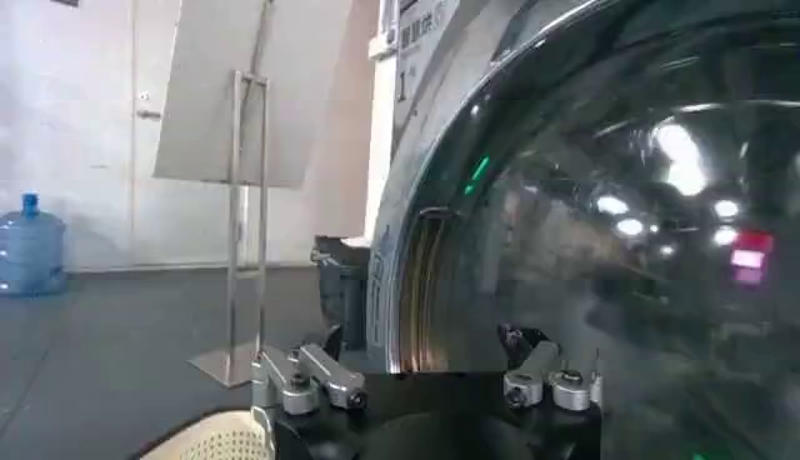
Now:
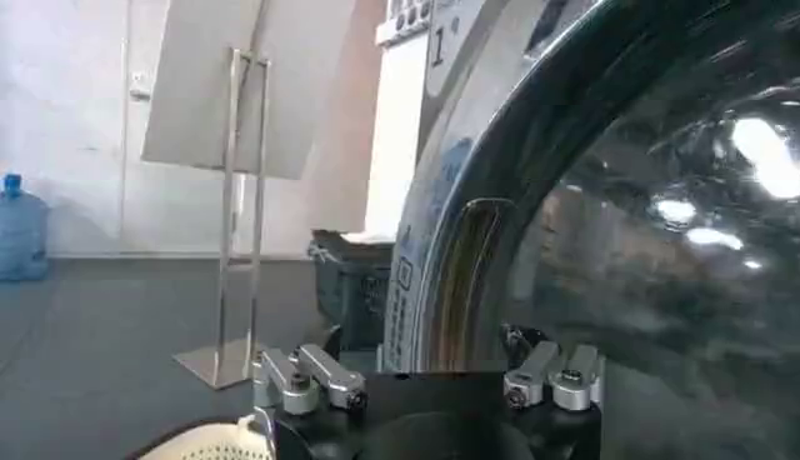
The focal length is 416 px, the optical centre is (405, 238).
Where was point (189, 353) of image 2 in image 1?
[201, 356]
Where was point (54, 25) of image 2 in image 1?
[64, 51]
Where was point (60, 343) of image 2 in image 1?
[82, 350]
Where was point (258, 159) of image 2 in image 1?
[260, 171]
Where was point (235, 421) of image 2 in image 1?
[248, 409]
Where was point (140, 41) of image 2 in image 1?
[145, 62]
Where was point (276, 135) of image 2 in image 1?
[277, 149]
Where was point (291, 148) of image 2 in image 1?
[292, 160]
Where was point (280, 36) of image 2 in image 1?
[277, 57]
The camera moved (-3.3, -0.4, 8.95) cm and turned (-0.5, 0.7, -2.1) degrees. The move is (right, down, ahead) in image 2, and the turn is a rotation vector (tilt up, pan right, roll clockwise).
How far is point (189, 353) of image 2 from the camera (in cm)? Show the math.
Same point in image 1: (201, 356)
Lens distortion: small
Without the rotation = (201, 356) rotated by (0.5, -0.7, 2.1) degrees = (191, 345)
Parallax in y = 345 − 353 = -8 px, too small to triangulate
Depth by eye ≈ 150.8 cm
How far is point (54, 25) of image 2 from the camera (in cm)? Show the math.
Same point in image 1: (64, 51)
Lens distortion: small
Without the rotation = (64, 51) rotated by (0.5, -0.7, 2.1) degrees = (61, 32)
Parallax in x = 61 − 54 = 7 px, too small to triangulate
Depth by eye ≈ 245.9 cm
